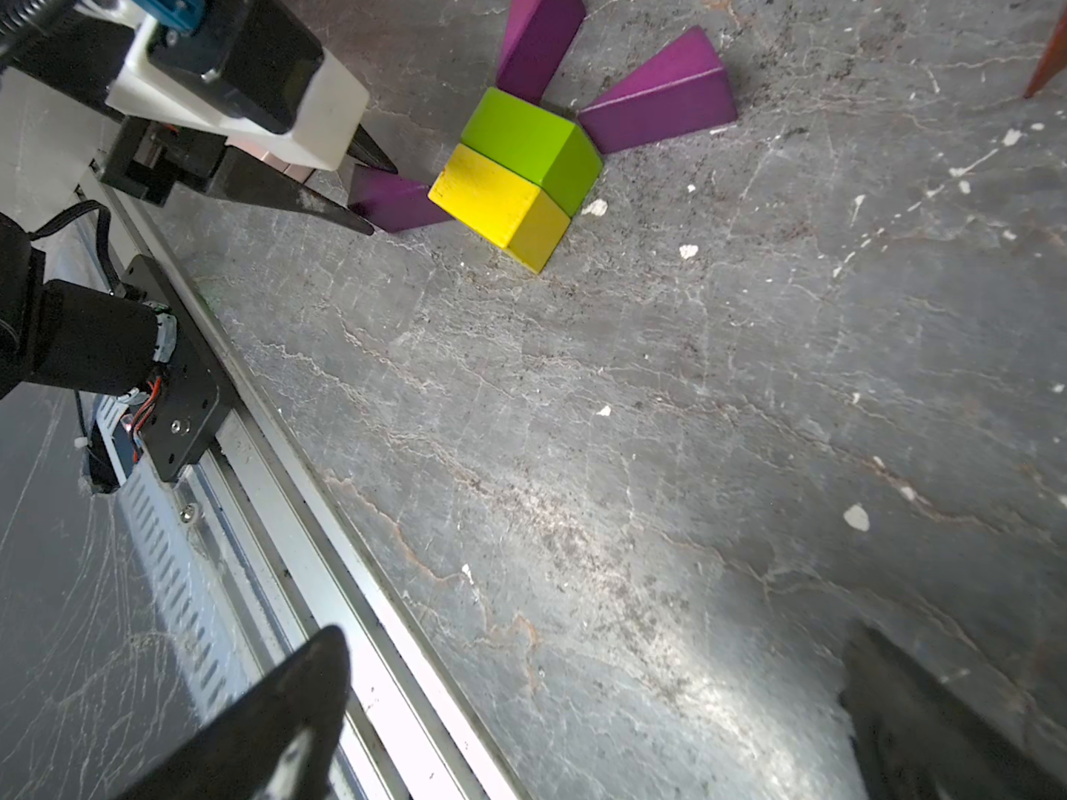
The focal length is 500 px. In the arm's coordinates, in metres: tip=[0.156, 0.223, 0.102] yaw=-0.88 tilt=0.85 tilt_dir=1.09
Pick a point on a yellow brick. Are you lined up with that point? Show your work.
Yellow brick: at (495, 201)
Going straight down, the gripper lands at: (716, 593)
Offset right in the image ≈ -0.082 m
Offset up in the image ≈ 0.149 m
Image right, in the arm's axes = (cos(yaw), sin(yaw)) = (cos(-0.88), sin(-0.88)) = (0.637, -0.771)
Image up, in the arm's axes = (-sin(yaw), cos(yaw)) = (0.771, 0.637)
Move = offset right · image right + offset up · image up = -0.082 · (0.637, -0.771) + 0.149 · (0.771, 0.637) = (0.063, 0.158) m
Goal = tip + move = (0.156, 0.223) + (0.063, 0.158) = (0.219, 0.381) m
Length of the move = √(0.063² + 0.158²) = 0.170 m
Lined up (within 0.02 m)? 0.170 ≥ 0.02, so no
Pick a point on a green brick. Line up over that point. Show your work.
Green brick: at (540, 145)
Going straight down, the gripper lands at: (716, 593)
Offset right in the image ≈ -0.060 m
Offset up in the image ≈ 0.169 m
Image right, in the arm's axes = (cos(yaw), sin(yaw)) = (cos(-0.88), sin(-0.88)) = (0.637, -0.771)
Image up, in the arm's axes = (-sin(yaw), cos(yaw)) = (0.771, 0.637)
Move = offset right · image right + offset up · image up = -0.060 · (0.637, -0.771) + 0.169 · (0.771, 0.637) = (0.092, 0.154) m
Goal = tip + move = (0.156, 0.223) + (0.092, 0.154) = (0.248, 0.377) m
Length of the move = √(0.092² + 0.154²) = 0.179 m
Lined up before moving (within 0.02 m)? 0.179 ≥ 0.02, so no
